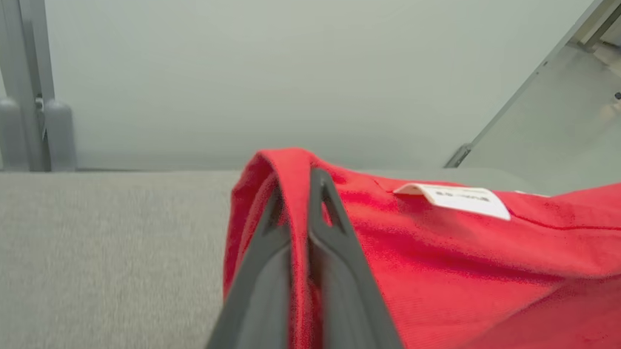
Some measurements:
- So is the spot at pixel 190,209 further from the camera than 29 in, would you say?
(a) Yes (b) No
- (b) No
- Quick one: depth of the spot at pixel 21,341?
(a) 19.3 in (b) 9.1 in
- (b) 9.1 in
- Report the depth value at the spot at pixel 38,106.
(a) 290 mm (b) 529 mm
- (b) 529 mm
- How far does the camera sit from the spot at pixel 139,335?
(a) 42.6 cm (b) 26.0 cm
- (b) 26.0 cm
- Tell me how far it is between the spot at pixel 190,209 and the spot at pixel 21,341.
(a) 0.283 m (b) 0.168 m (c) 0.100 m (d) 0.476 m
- (b) 0.168 m
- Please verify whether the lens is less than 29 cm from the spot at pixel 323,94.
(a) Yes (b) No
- (b) No
